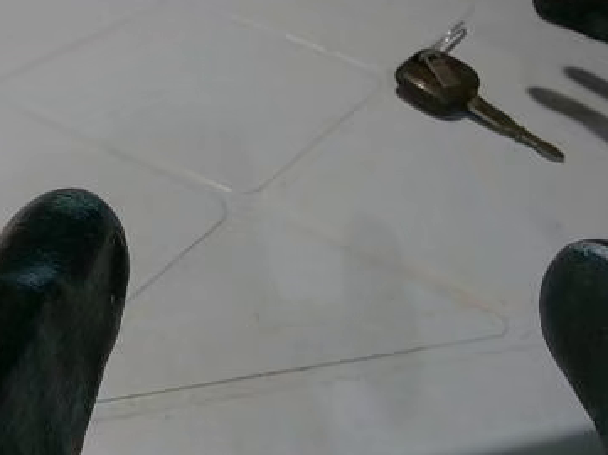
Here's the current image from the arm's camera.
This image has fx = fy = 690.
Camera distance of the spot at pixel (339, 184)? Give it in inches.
Estimated at 9.5 inches.
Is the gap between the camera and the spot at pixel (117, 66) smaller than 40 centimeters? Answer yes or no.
Yes.
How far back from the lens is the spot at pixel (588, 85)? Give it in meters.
Its depth is about 0.326 meters.
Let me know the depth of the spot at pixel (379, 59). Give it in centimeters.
It's roughly 31.2 centimeters from the lens.
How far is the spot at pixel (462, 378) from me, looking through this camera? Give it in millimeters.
Estimated at 191 millimeters.
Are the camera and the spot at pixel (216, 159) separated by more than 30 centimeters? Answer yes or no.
No.
